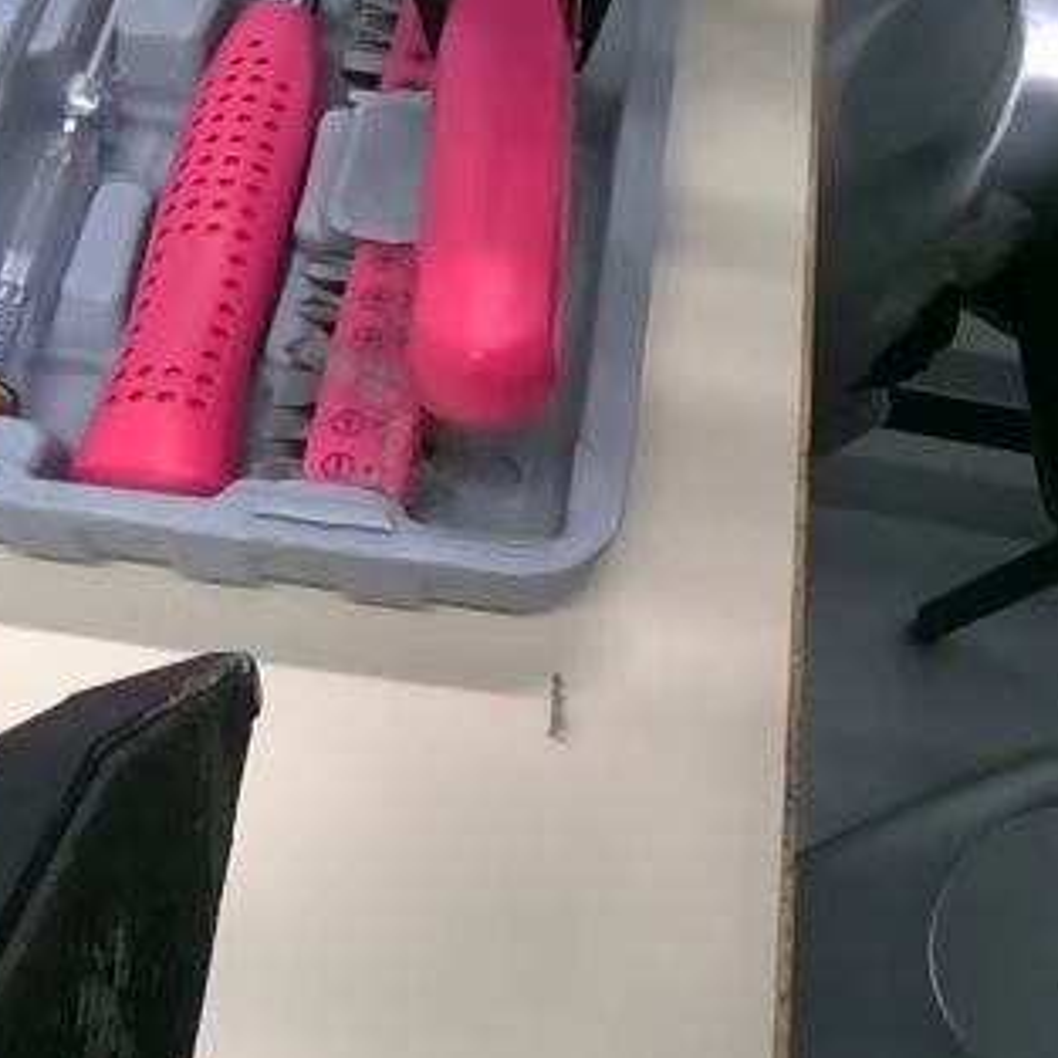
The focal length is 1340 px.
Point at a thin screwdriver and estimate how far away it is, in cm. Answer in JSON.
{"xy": [167, 427], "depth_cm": 19.8}
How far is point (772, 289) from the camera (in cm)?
24.9
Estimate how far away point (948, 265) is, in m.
0.39
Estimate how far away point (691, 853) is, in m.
0.20
